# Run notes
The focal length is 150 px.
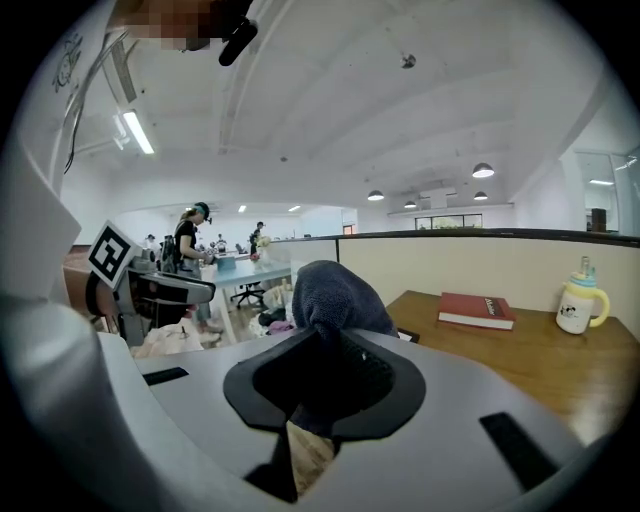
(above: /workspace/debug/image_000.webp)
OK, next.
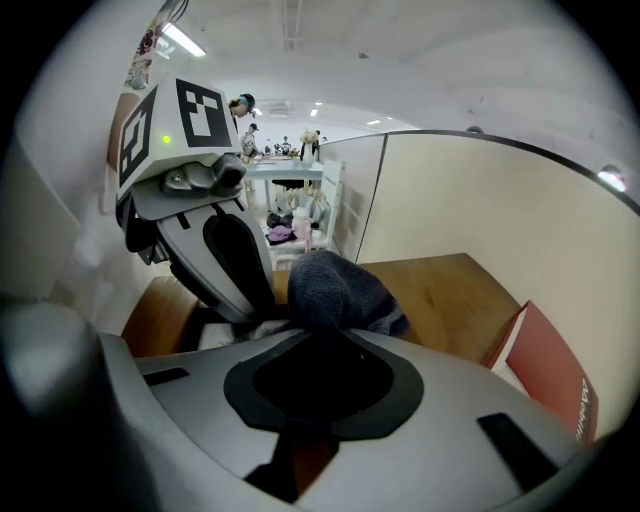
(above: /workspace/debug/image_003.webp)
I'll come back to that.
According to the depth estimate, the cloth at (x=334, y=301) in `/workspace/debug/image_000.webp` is 0.11 m from the camera.
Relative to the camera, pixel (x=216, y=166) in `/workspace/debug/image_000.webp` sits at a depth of 2.89 m.
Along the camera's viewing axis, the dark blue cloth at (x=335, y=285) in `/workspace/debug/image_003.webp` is 0.11 m out.
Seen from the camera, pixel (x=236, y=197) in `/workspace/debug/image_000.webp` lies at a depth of 3.36 m.
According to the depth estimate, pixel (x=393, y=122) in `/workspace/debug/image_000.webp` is 2.44 m from the camera.
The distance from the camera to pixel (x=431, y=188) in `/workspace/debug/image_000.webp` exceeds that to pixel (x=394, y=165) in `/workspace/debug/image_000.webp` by 0.77 m.
